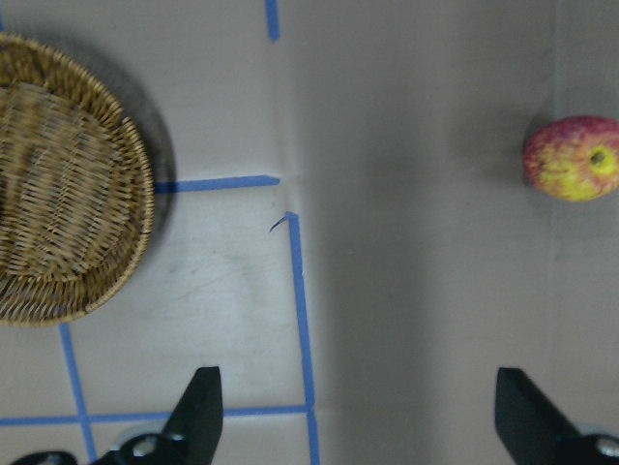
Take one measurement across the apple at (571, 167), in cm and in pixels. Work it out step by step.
Physical span: about 6.5 cm
Edge pixels: (571, 116), (571, 201)
Span in pixels = 201 - 116 = 85 px
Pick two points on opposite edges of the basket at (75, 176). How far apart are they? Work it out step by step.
Physical span: about 21.2 cm
Edge pixels: (76, 64), (76, 317)
Span in pixels = 317 - 64 = 253 px
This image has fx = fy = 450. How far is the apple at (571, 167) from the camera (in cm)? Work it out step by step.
Depth = focal length * physical span / span in pixels = 450 * 6.5 / 85 = 34.4 cm
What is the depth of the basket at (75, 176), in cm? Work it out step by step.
Depth = focal length * physical span / span in pixels = 450 * 21.2 / 253 = 37.7 cm
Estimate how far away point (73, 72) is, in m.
0.351
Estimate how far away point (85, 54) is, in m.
0.382
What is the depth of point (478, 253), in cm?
41.4
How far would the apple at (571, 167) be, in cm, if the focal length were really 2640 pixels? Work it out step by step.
Depth = focal length * physical span / span in pixels = 2640 * 6.5 / 85 = 201.9 cm
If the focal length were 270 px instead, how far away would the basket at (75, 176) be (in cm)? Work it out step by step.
Depth = focal length * physical span / span in pixels = 270 * 21.2 / 253 = 22.6 cm
